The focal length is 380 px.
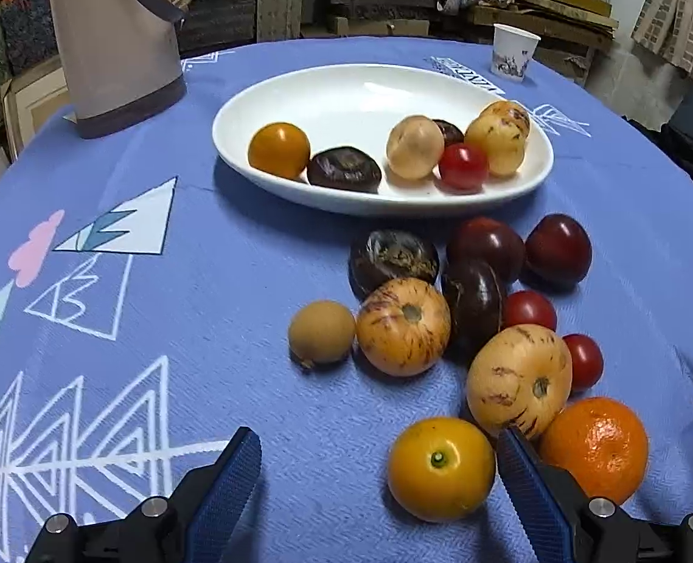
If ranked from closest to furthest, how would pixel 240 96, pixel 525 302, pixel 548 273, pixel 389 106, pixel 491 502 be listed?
pixel 491 502
pixel 525 302
pixel 548 273
pixel 240 96
pixel 389 106

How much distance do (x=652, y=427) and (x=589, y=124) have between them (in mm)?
414

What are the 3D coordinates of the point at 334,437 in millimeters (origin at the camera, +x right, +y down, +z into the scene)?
(-6, 61, 139)

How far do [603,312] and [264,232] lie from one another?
20.8 centimetres

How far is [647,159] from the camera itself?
0.341m

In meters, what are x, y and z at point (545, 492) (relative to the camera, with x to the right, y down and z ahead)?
(0.046, 0.048, 0.068)

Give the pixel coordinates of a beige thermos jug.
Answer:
[114, 23]

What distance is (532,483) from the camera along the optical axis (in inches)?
2.96

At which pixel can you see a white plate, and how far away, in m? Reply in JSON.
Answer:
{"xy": [355, 87], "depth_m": 0.348}

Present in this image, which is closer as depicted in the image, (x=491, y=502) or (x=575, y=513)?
(x=575, y=513)

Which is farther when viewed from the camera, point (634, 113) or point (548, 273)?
point (634, 113)

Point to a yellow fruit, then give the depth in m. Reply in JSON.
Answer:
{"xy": [441, 468], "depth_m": 0.101}

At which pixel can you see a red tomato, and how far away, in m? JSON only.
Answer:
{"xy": [462, 166], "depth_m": 0.222}

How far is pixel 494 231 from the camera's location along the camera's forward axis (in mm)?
171

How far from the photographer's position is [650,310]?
0.184 metres

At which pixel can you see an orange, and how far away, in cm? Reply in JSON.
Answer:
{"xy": [595, 449], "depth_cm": 9.9}

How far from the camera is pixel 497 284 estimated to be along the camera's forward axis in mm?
146

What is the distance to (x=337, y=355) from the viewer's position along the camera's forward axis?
150mm

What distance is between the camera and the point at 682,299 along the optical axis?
0.627 feet

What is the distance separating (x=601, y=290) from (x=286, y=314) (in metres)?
0.188

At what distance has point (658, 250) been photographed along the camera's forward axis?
22.5 cm

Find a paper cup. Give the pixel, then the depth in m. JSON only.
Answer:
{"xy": [513, 50], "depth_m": 0.440}

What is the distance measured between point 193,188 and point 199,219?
0.042 metres
